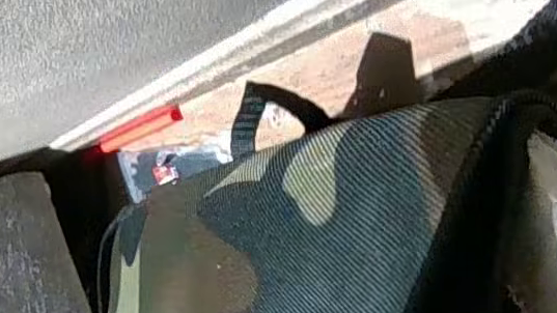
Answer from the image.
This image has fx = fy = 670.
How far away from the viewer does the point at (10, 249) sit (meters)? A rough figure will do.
0.65 meters
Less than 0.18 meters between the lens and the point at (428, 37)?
no
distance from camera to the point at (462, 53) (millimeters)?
410 millimeters
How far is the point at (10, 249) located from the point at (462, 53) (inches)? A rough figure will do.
18 inches
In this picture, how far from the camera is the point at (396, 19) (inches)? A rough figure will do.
16 inches
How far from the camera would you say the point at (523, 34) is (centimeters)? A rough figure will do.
38 centimeters
